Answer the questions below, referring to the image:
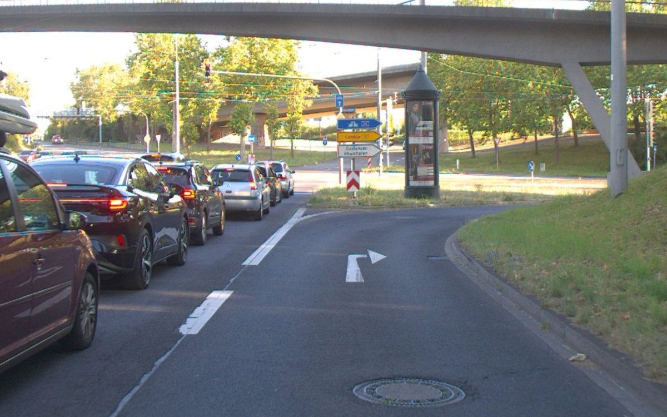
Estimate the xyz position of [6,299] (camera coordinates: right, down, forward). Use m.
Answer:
(-2.05, 0.54, 5.71)

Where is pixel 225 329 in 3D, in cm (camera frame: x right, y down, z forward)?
(-95, 103, 807)

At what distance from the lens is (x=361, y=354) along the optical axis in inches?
281

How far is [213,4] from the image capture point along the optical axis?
29554 mm

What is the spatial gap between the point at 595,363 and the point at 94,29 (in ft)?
97.2

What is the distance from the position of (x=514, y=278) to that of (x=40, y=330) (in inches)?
242

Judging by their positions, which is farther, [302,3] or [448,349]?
[302,3]

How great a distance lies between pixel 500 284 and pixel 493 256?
1.39 m

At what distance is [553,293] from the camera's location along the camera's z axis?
9.17 m

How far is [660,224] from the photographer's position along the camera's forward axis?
1368cm

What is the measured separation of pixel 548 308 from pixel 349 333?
2.10 m

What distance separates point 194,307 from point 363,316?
175 centimetres

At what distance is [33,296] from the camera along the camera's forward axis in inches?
245

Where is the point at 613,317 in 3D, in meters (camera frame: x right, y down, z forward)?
(2.34, 0.87, 7.48)

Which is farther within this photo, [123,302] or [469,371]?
[123,302]

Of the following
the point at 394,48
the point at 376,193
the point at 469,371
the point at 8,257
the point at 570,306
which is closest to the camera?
the point at 8,257

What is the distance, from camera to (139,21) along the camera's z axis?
104ft

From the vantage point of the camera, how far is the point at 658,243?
12669 mm

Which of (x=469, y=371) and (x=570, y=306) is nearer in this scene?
(x=469, y=371)

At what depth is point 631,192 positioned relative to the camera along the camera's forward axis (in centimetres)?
1820

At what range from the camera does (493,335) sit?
7.92 m

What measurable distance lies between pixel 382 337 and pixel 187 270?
17.5 feet

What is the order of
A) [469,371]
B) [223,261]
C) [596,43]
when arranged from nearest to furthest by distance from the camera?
[469,371]
[223,261]
[596,43]
